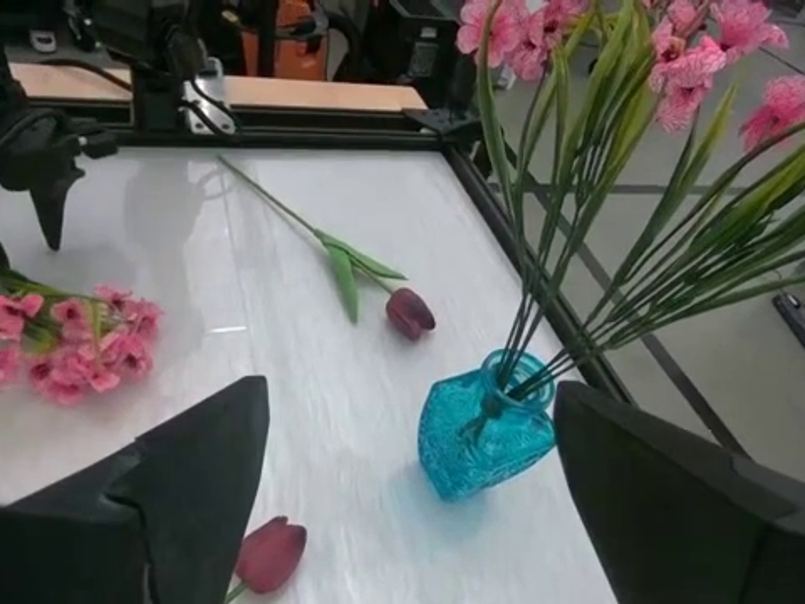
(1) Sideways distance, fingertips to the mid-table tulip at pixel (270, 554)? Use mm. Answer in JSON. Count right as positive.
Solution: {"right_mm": -67}
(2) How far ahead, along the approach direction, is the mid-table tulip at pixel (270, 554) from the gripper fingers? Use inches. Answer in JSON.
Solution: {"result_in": 6.0}
